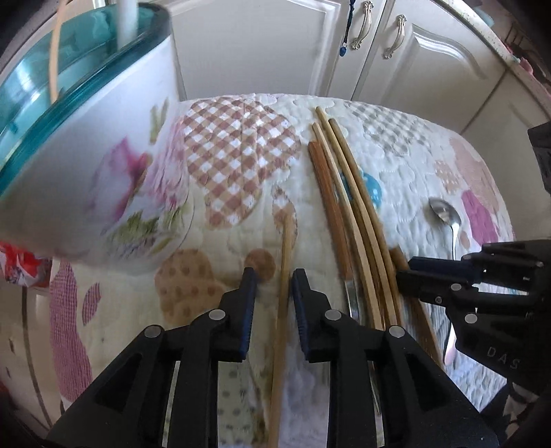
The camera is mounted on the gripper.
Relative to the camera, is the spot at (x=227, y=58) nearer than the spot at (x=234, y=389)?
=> no
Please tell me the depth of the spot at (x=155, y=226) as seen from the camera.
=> 8.9 cm
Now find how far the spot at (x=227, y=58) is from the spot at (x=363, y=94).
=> 28.9 cm
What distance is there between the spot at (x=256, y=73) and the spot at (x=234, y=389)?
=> 43.3 cm
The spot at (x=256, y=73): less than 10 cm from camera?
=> no
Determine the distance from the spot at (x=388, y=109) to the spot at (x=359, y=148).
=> 11.0 cm
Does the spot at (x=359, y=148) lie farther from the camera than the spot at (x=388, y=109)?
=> no
